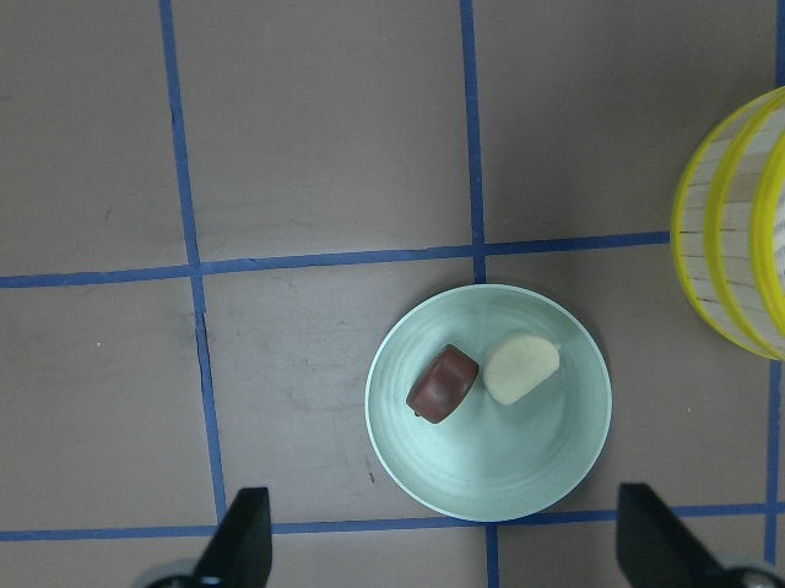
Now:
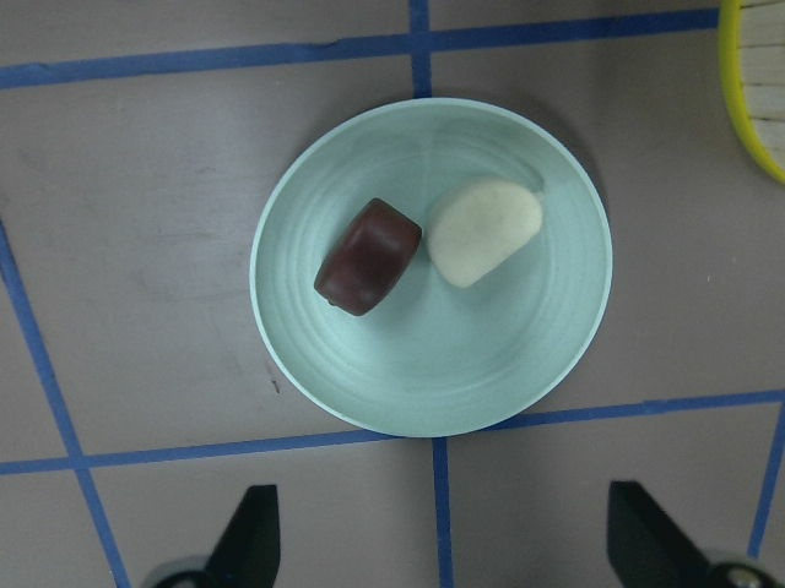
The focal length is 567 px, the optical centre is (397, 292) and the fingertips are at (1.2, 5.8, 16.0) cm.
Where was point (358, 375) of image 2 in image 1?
[433, 471]
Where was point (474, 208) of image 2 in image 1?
[513, 352]
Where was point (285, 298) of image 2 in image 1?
[385, 410]
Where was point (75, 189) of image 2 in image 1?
[258, 333]
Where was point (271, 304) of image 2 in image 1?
[376, 414]
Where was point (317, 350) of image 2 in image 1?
[404, 450]
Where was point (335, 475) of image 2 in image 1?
[411, 555]
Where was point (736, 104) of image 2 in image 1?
[688, 290]
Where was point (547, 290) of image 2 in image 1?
[567, 413]
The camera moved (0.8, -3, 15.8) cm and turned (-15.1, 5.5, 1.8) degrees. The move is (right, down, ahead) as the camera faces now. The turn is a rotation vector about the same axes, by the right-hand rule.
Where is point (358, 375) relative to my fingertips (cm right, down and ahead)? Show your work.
Same point in image 1: (433, 471)
Lens distortion: small
With the camera's turn undone = (433, 471) rotated by (15.1, -5.5, -1.8) degrees = (381, 315)
Parallax in y = 315 - 375 = -60 px
Pixels from centre = 315 - 292 = 23 px
Depth = (focal length * move down - pixels from centre * move ahead) / parallax = (567 * (-3) - 23 * 15.8) / (-60) = (-1701 - 363.4) / (-60) = -2064.4 / (-60) = 34.4 cm
Right of the camera = (x - centre x) * depth / focal length = (358 - 397) * 34.4 / 567 = -2.4 cm
Down from the camera = (y - centre y) * depth / focal length = (375 - 292) * 34.4 / 567 = 5.0 cm
From the fingertips = (right, down, depth) - fingertips = (-2.4, 5.0, 34.4) - (1.2, 5.8, 16.0) = (-3.6, -0.8, 18.4) cm
Between the fingers? no
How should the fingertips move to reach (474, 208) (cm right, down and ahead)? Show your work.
Same point in image 1: (513, 352)
Lens distortion: small
With the camera's turn undone = (513, 352) rotated by (15.1, -5.5, -1.8) degrees = (457, 199)
Parallax in x = 457 - 474 = -17 px
Pixels from centre = 457 - 397 = 60 px
Depth = (focal length * move right - pixels from centre * move ahead) / parallax = (567 * 0.8 - 60 * 15.8) / (-17) = (453.6 - 948) / (-17) = -494.4 / (-17) = 29.1 cm
Right of the camera = (x - centre x) * depth / focal length = (474 - 397) * 29.1 / 567 = 4.0 cm
Down from the camera = (y - centre y) * depth / focal length = (208 - 292) * 29.1 / 567 = -4.3 cm
From the fingertips = (right, down, depth) - fingertips = (4.0, -4.3, 29.1) - (1.2, 5.8, 16.0) = (2.8, -10.1, 13.1) cm
Between the fingers? no
